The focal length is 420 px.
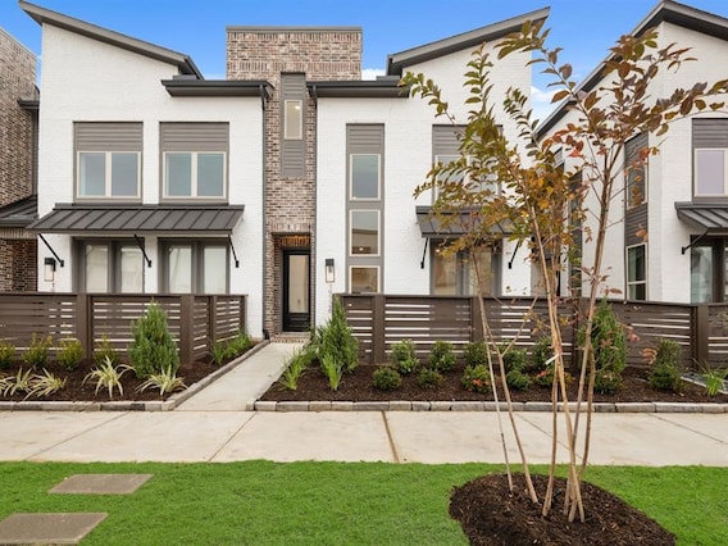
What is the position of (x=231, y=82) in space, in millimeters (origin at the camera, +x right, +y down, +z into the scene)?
(-3464, -4961, 10800)

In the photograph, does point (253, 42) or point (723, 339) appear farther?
point (253, 42)

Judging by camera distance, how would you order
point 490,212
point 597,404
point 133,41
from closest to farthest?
1. point 490,212
2. point 597,404
3. point 133,41

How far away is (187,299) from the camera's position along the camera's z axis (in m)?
7.52

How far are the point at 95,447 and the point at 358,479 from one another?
283 cm

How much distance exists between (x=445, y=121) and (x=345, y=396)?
8.11 meters

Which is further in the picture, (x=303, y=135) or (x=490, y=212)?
(x=303, y=135)

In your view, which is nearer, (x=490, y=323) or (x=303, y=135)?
(x=490, y=323)

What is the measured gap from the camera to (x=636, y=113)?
7.24 ft

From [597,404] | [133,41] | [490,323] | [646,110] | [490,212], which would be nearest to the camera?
[646,110]

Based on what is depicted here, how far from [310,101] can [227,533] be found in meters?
11.0

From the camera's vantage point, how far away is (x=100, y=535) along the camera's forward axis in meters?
2.58

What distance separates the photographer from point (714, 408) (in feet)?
18.6

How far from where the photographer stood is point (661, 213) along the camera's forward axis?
413 inches

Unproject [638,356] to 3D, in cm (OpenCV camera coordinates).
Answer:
(489, 150, 747)

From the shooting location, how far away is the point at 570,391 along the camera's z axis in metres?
6.26

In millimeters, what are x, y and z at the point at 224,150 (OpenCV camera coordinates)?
(-3759, -3303, 11179)

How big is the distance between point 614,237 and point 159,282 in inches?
522

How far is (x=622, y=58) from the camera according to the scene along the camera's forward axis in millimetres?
2091

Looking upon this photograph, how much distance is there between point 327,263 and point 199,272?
350 cm

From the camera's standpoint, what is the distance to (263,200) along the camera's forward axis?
1119cm

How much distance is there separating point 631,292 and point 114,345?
42.3 feet

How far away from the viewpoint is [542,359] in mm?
6713
